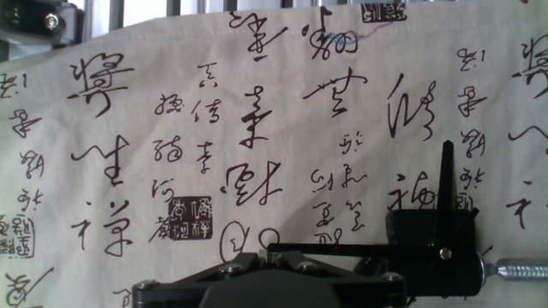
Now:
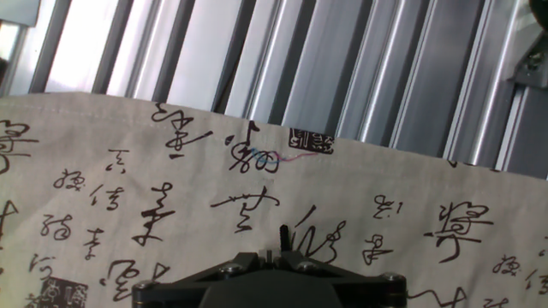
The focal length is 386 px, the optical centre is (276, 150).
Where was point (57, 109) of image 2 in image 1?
[143, 37]
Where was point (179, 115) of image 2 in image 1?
[253, 18]
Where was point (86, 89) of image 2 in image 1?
[161, 15]
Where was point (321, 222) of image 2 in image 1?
[412, 88]
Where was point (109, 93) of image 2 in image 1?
[182, 13]
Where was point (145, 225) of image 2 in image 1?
[248, 129]
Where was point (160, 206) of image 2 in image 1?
[257, 109]
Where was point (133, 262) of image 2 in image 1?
[246, 165]
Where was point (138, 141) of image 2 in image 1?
[223, 50]
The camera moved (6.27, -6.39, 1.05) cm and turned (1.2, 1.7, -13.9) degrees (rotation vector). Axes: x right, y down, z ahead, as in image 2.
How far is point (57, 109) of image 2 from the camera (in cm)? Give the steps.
Match in image 1: (143, 37)
Lens distortion: small
Without the rotation = (143, 37) rotated by (-1.2, -1.7, 13.9) degrees = (161, 15)
Parallax in x = 161 − 57 = 104 px
Pixels from centre = 161 − 276 = -115 px
Depth = (focal length × move right − pixels from centre × move ahead) ÷ parallax = (386 × 6.27 − (-115) × 1.05) ÷ 104 = (2420.22 − (-120.75)) ÷ 104 = 2540.97 ÷ 104 = 24.4 cm
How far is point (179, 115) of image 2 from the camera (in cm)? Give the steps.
Match in image 1: (253, 18)
Lens distortion: small
Without the rotation = (253, 18) rotated by (-1.2, -1.7, 13.9) degrees = (273, 24)
Parallax in x = 273 − 179 = 94 px
Pixels from centre = 273 − 276 = -3 px
Depth = (focal length × move right − pixels from centre × move ahead) ÷ parallax = (386 × 6.27 − (-3) × 1.05) ÷ 94 = (2420.22 − (-3.15)) ÷ 94 = 2423.37 ÷ 94 = 25.8 cm
